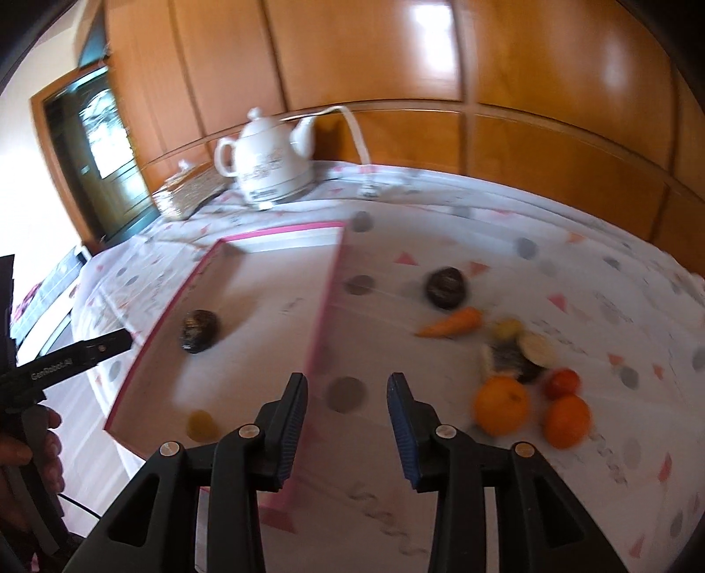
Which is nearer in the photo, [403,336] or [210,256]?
[403,336]

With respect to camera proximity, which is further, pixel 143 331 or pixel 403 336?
pixel 143 331

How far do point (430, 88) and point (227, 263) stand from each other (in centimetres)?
42.3

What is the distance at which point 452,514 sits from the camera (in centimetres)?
4.4

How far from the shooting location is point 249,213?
45.9 cm

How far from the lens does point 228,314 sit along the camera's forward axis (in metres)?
0.28

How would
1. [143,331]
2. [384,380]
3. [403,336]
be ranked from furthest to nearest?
[143,331] → [403,336] → [384,380]

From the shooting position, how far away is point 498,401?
147mm

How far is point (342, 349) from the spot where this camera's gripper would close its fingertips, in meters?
0.10

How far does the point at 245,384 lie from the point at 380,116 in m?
0.47

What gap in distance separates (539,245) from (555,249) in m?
0.03

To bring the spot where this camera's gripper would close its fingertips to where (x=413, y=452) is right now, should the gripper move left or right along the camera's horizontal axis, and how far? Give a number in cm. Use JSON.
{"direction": "right", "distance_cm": 1.9}

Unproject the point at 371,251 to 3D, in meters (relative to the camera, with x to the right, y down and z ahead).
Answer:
(0.030, -0.067, 0.317)

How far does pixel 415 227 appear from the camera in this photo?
0.33 meters

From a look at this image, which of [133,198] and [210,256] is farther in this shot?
[133,198]

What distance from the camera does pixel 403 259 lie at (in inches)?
11.81

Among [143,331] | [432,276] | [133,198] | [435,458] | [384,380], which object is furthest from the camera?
[133,198]

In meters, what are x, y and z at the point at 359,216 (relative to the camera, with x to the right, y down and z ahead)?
(0.017, -0.122, 0.349)

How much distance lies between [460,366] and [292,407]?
0.511 feet

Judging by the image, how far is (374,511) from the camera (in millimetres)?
134

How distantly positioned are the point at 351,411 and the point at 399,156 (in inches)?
17.60

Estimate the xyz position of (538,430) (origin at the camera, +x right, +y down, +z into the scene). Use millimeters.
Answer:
(143, 91, 149)

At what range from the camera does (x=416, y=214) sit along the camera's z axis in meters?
0.33

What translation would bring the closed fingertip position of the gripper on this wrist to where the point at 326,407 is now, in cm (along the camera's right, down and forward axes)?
(-1.6, 3.7, 6.1)

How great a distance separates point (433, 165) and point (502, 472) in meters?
0.48

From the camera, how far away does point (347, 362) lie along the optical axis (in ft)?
0.71

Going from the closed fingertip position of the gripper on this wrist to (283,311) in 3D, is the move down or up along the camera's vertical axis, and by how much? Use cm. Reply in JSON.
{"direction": "up", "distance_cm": 3.2}
